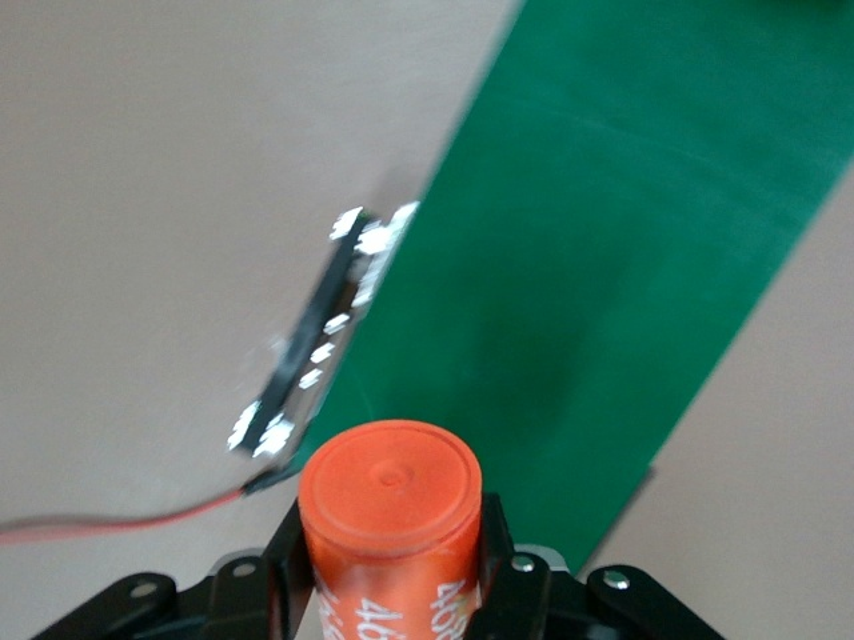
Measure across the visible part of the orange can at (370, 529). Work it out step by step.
Actual size ~ 4.1 cm
Edge pixels: (304, 529), (478, 529)
Size in the image = 478 - 304 = 174 px
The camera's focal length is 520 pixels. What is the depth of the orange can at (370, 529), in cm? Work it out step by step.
Distance = focal length * actual size / size in the image = 520 * 4.1 / 174 = 12.3 cm
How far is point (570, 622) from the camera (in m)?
0.104
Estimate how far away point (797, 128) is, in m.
0.199
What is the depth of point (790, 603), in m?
0.338
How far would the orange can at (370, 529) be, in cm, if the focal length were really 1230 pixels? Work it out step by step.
Distance = focal length * actual size / size in the image = 1230 * 4.1 / 174 = 29.0 cm
